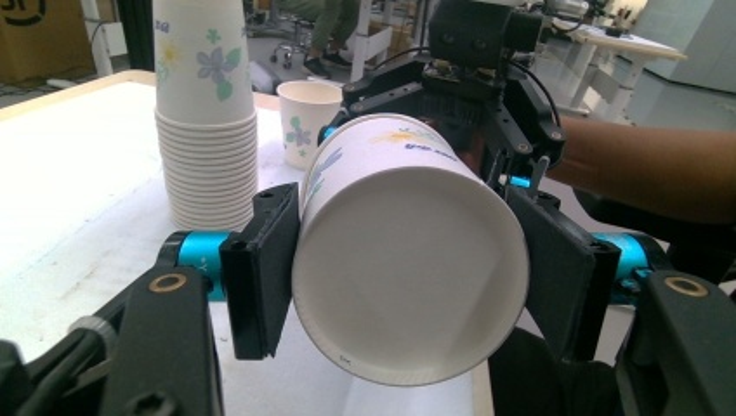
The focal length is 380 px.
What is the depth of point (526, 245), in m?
0.097
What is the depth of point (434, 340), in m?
0.092
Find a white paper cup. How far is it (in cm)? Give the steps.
Position in the image: (410, 273)
Edges: (300, 234), (526, 272)
Apparent size = √((526 - 300)² + (272 - 234)²) = 229 px
Physical size ≈ 5.4 cm
Distance from the camera = focal length · physical size / apparent size = 380 · 5.4 / 229 = 9.0 cm
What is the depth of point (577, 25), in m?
2.261
